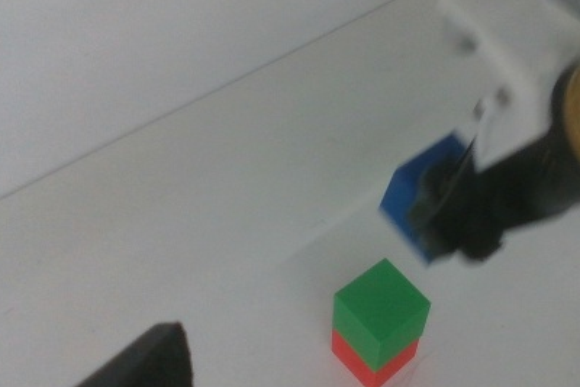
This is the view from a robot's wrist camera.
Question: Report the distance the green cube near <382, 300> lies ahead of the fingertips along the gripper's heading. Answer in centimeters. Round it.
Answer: 32 centimeters

